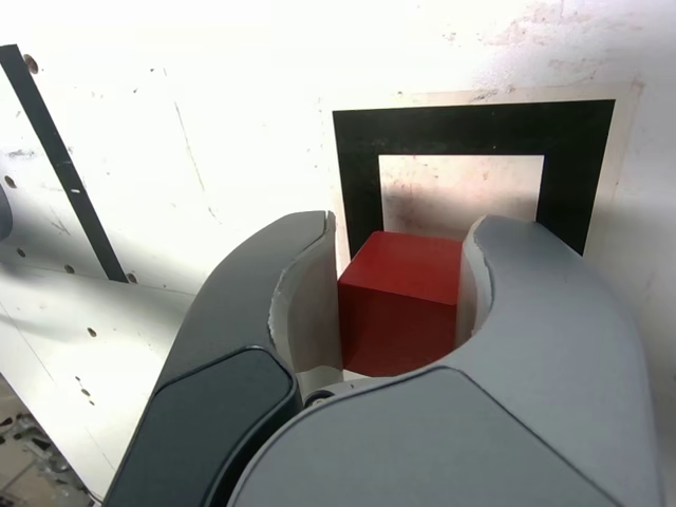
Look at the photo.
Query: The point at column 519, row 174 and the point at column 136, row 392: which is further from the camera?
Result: The point at column 136, row 392.
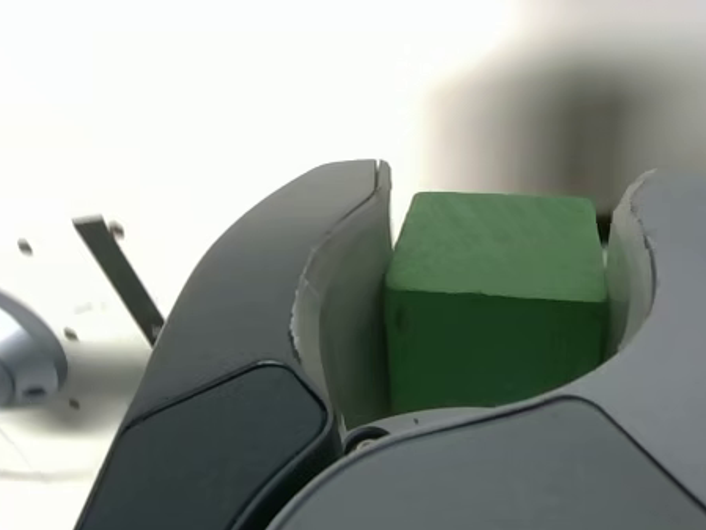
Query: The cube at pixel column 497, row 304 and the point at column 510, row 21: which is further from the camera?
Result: The point at column 510, row 21.
